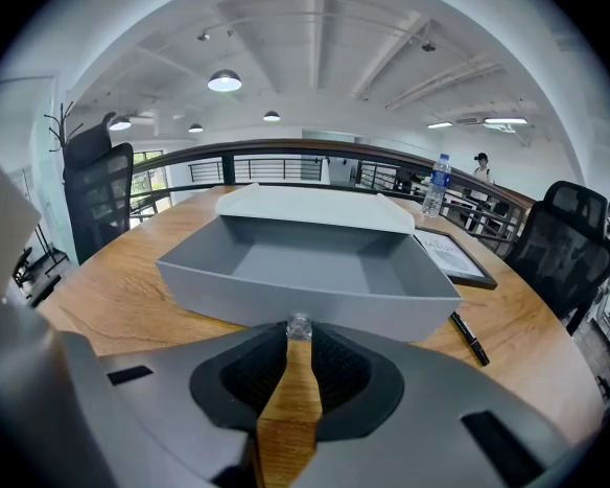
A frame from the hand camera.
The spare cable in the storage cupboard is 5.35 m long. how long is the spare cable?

5.35 m

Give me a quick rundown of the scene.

A gripper is facing an open, empty grey box on a wooden table. A water bottle, a framed sheet and a dark pen are also on the table, with black mesh chairs on either side. Behind it is a railing and a bright white room with hanging lamps, and a person in a dark cap stands in the background on the right.

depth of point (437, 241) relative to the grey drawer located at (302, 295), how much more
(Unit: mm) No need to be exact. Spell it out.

one hundred ninety-four millimetres

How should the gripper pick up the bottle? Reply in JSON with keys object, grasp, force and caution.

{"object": "clear plastic bottle with blue label", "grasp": "from the side, around the body", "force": "gentle", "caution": "keep it upright and avoid crushing the thin plastic"}

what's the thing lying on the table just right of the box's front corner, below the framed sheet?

A dark pen or marker

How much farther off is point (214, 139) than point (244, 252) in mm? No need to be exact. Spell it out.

four thousand two hundred eighty millimetres

